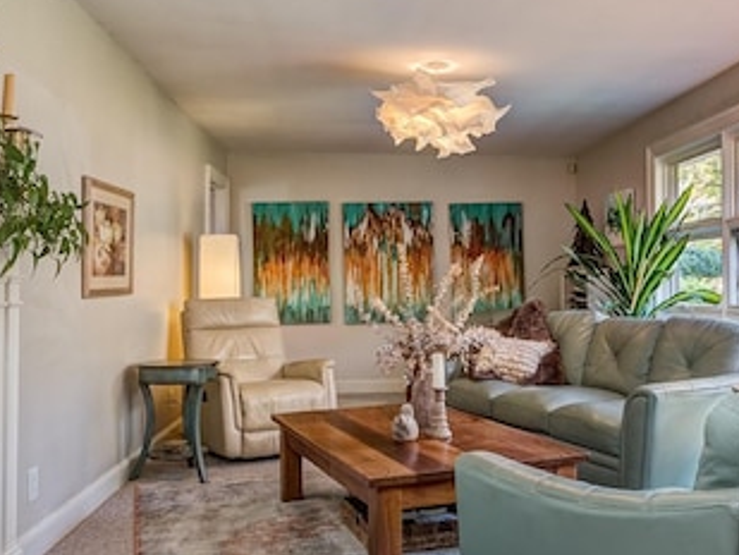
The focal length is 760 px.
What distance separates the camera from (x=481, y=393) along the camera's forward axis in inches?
181

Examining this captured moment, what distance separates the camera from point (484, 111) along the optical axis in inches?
155

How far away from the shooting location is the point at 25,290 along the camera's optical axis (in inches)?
122

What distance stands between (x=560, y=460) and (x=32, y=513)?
2065 millimetres

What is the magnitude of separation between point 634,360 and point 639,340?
114 millimetres

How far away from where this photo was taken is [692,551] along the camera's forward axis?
1194 millimetres

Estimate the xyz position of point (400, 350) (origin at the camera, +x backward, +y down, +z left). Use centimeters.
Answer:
(-325, 31, -14)

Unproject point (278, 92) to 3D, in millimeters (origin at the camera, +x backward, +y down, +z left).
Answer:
(-5062, -1219, 577)

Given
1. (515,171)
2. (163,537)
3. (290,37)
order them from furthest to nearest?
(515,171) > (290,37) > (163,537)

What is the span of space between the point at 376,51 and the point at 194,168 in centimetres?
242

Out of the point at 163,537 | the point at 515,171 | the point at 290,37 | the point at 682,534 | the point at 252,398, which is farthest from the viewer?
the point at 515,171

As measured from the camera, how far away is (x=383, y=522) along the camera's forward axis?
2.56 meters

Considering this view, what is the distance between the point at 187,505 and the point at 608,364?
2.39 meters

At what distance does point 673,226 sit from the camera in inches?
200

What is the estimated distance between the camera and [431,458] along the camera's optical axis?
2.79m

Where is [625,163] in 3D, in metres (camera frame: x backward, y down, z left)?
(-6.08, -0.94, -2.12)

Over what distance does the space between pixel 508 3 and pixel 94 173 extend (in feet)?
7.04

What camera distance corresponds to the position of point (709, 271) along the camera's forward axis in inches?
198

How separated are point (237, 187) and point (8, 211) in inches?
198

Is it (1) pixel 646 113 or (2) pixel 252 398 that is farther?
(1) pixel 646 113

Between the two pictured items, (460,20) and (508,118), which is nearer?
(460,20)

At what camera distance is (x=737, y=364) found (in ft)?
11.0

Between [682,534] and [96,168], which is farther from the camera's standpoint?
[96,168]
